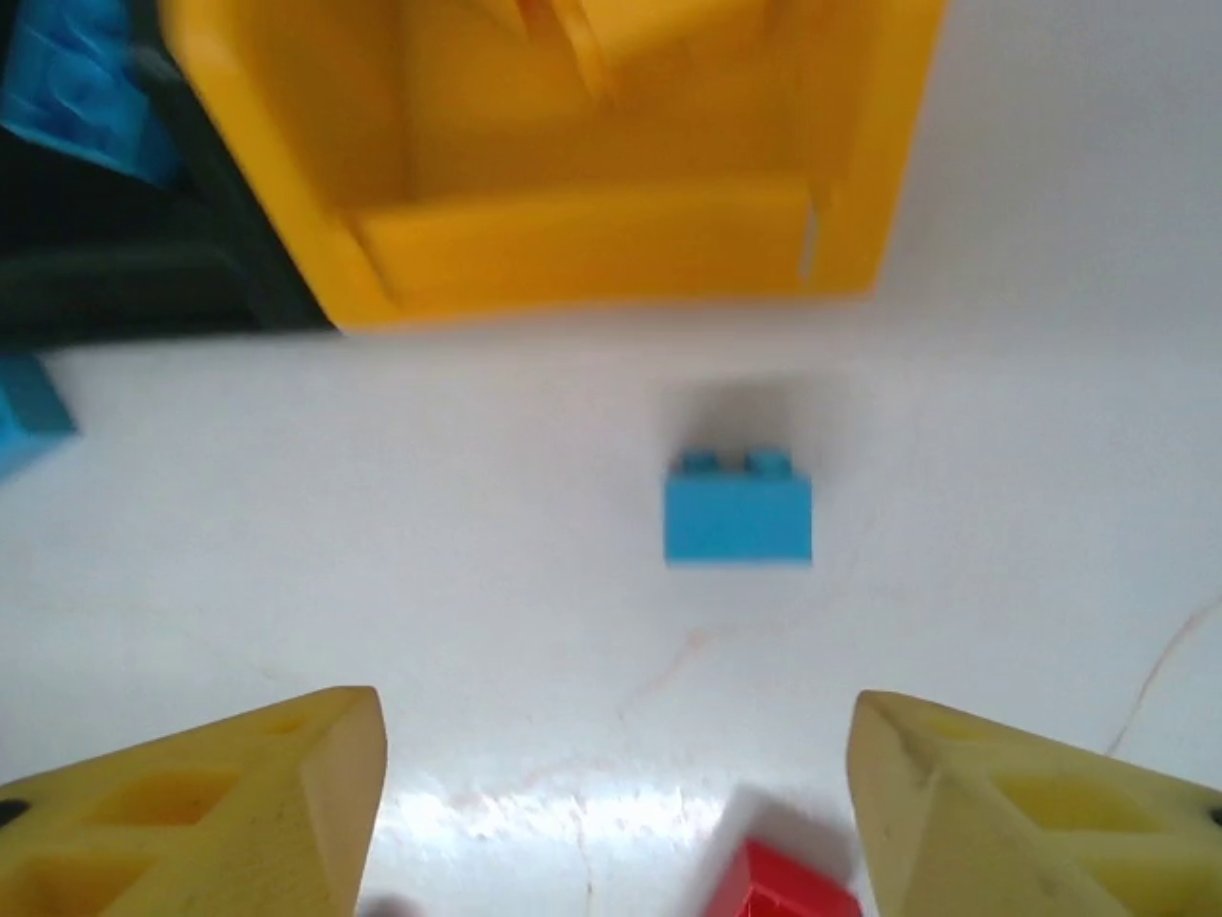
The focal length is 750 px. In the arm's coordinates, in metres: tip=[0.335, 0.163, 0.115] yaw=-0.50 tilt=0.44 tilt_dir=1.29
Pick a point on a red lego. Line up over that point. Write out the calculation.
Red lego: pixel (766, 883)
Where the gripper would land: (656, 571)
Offset right in the image ≈ 0.028 m
Offset up in the image ≈ -0.071 m
Image right, in the arm's axes = (cos(yaw), sin(yaw)) = (cos(-0.50), sin(-0.50)) = (0.878, -0.479)
Image up, in the arm's axes = (-sin(yaw), cos(yaw)) = (0.479, 0.878)
Move = offset right * image right + offset up * image up = 0.028 * (0.878, -0.479) + (-0.071) * (0.479, 0.878) = (-0.009, -0.076) m
Target = tip + move = (0.335, 0.163) + (-0.009, -0.076) = (0.326, 0.087) m
Distance to move = sqrt((-0.009)^2 + (-0.076)^2) = 0.077 m
Lined up before the move (within 0.02 m)? 0.077 >= 0.02, so no
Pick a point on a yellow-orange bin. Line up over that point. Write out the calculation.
Yellow-orange bin: pixel (430, 151)
Where the gripper would land: (656, 571)
Offset right in the image ≈ -0.058 m
Offset up in the image ≈ 0.108 m
Image right, in the arm's axes = (cos(yaw), sin(yaw)) = (cos(-0.50), sin(-0.50)) = (0.878, -0.479)
Image up, in the arm's axes = (-sin(yaw), cos(yaw)) = (0.479, 0.878)
Move = offset right * image right + offset up * image up = -0.058 * (0.878, -0.479) + 0.108 * (0.479, 0.878) = (0.001, 0.123) m
Target = tip + move = (0.335, 0.163) + (0.001, 0.123) = (0.336, 0.286) m
Distance to move = sqrt(0.001^2 + 0.123^2) = 0.123 m
Lined up before the move (within 0.02 m)? 0.123 >= 0.02, so no
